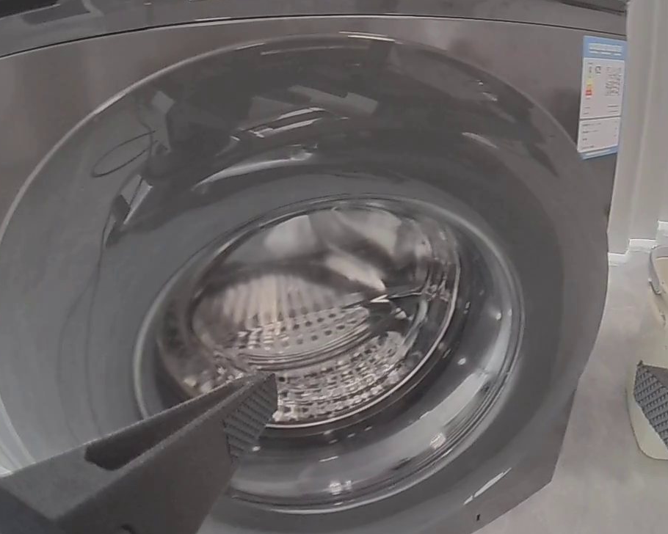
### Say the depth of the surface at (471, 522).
around 52.1 cm

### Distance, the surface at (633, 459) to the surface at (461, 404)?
around 51.7 cm

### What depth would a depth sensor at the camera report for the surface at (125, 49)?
around 17.1 cm

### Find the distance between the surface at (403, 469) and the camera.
around 37.4 cm

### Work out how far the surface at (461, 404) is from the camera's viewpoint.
around 37.1 cm

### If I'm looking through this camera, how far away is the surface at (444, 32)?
around 19.8 cm

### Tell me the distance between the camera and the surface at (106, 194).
around 17.6 cm

